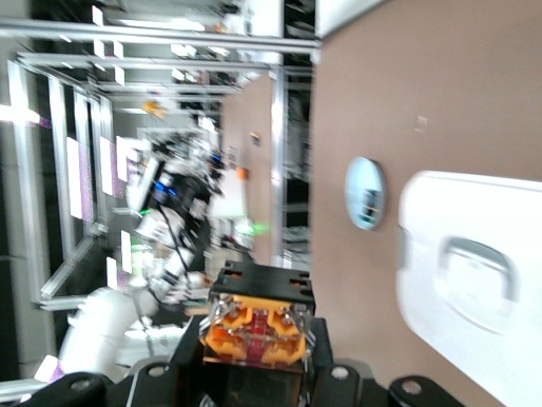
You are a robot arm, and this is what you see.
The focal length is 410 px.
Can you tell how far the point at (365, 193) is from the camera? roughly 1.043 m
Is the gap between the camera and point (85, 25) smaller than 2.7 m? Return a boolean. true
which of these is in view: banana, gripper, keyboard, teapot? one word gripper
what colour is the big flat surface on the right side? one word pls tan
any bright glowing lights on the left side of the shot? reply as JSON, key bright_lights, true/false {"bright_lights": true}
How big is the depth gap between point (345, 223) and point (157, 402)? roughly 1.108 m
